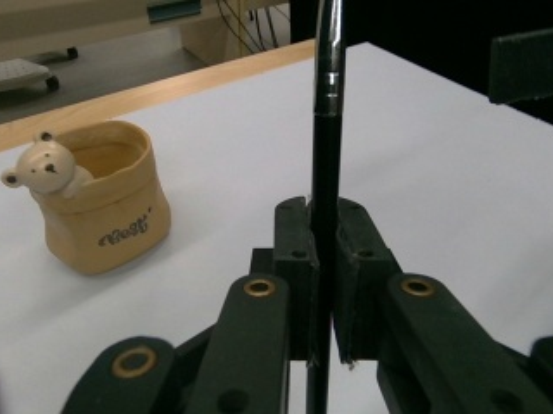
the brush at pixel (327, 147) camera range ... 3.3 in
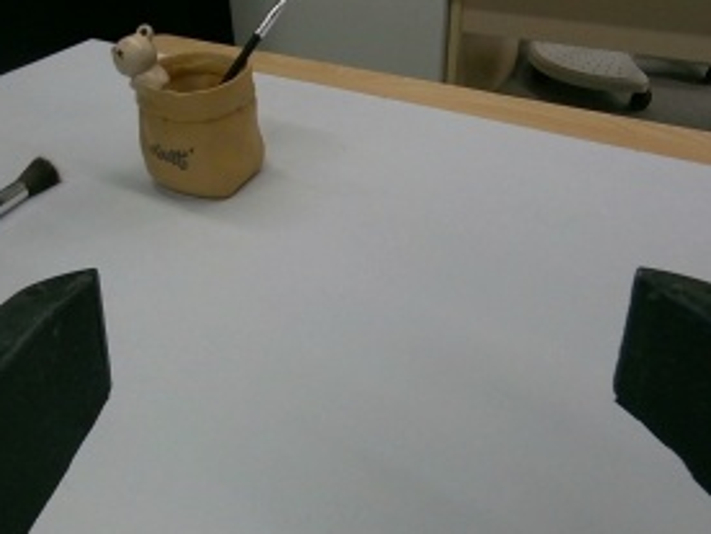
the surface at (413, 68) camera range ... 62.4 in
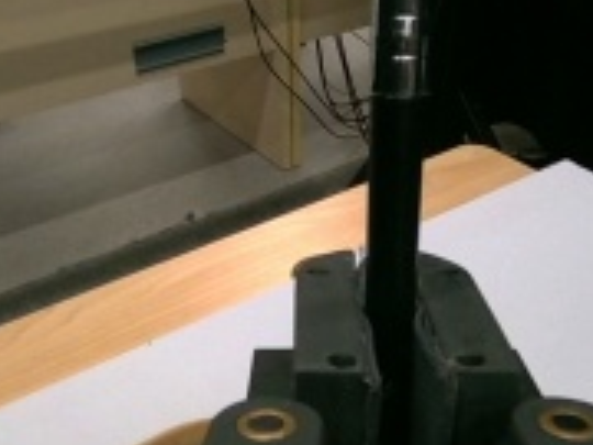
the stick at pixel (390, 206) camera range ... 3.5 in
